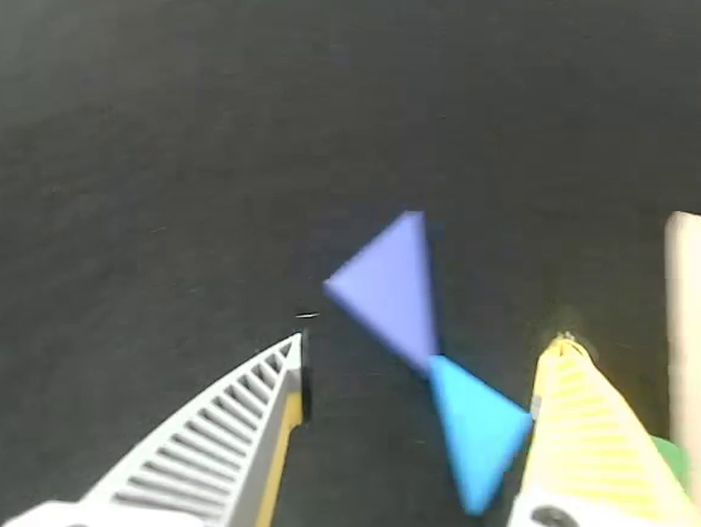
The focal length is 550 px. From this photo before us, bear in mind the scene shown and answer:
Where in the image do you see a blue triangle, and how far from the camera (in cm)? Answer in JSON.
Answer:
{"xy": [475, 433], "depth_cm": 17.3}

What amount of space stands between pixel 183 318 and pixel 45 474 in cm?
6.4

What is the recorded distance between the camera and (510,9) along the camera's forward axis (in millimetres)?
282

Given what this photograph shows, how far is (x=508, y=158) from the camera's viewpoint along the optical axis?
0.235 m

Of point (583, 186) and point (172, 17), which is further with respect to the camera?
point (172, 17)

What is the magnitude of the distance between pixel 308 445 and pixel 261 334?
4.2 centimetres

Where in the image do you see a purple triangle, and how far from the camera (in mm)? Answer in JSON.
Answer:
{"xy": [384, 284], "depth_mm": 200}

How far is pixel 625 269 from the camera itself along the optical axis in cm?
20.9

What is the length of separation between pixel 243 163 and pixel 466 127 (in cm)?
9.9

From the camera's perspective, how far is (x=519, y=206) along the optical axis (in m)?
0.223

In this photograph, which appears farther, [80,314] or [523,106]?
[523,106]

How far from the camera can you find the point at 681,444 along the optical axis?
6.92 inches

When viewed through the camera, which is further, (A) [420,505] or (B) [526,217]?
(B) [526,217]

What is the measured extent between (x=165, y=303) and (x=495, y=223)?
130 millimetres

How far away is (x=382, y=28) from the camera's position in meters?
0.277

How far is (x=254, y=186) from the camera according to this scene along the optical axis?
0.740ft

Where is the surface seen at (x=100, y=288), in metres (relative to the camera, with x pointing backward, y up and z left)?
(-0.202, -0.009, 0.093)

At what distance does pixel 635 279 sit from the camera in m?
0.207

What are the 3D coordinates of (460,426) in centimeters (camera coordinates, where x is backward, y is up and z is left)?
(-17.5, -5.1, -3.5)
